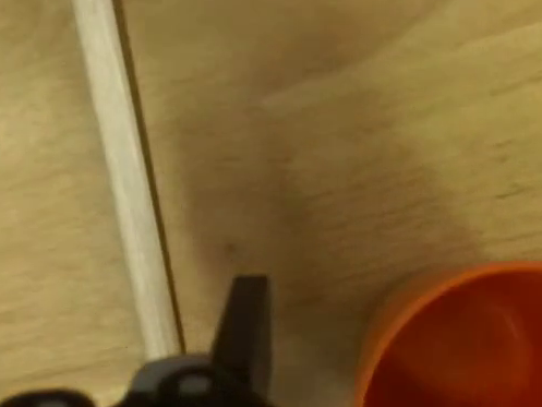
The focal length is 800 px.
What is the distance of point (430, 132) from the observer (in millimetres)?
253

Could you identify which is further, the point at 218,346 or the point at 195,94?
the point at 195,94

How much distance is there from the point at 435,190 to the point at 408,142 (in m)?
0.02

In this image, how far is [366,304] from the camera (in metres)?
0.26

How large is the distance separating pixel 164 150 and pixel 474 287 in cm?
10.7

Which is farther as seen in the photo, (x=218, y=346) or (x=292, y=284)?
(x=292, y=284)

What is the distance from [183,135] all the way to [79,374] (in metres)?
0.08

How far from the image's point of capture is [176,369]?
0.386 feet

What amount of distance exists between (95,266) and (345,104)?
9.3 cm

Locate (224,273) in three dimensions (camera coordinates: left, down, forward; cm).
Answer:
(1.4, 2.2, 25.5)

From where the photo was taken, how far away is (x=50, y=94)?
253mm

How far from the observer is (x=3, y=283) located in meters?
0.26

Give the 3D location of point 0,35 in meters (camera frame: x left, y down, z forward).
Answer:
(0.082, -0.051, 0.253)

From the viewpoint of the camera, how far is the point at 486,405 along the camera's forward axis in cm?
25.1

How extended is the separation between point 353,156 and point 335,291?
0.143 feet

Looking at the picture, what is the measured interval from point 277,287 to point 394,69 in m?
0.08

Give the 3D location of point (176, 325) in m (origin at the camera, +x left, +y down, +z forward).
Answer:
(0.028, 0.037, 0.242)

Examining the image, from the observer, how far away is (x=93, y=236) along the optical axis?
25.4 centimetres

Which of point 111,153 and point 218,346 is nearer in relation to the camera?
point 218,346

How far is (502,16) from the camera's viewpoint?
0.824ft

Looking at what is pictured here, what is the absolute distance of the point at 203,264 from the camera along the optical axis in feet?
0.84
